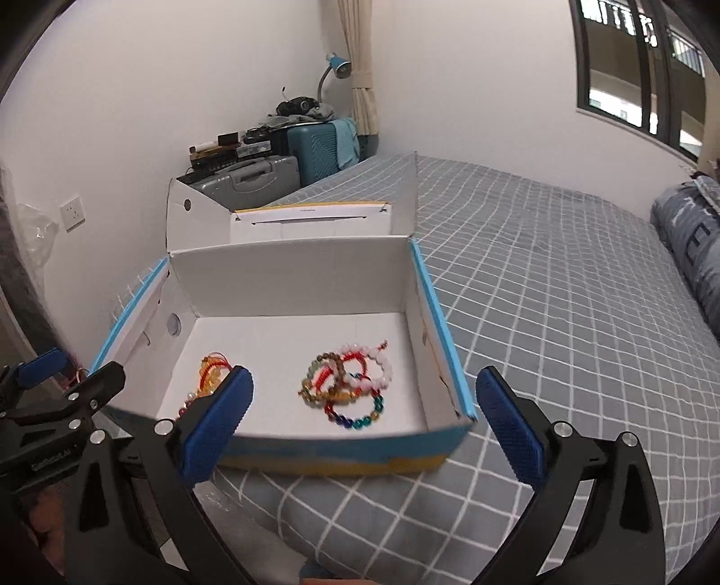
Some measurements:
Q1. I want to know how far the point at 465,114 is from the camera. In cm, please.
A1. Its depth is about 100.2 cm.

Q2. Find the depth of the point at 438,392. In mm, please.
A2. I'd say 215 mm.

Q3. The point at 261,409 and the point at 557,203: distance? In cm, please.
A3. The distance is about 112.2 cm.

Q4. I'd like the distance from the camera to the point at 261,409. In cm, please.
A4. Estimated at 26.9 cm.

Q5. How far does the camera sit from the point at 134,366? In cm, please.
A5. 22.3 cm from the camera.

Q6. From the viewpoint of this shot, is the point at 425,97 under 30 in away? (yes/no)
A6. No.

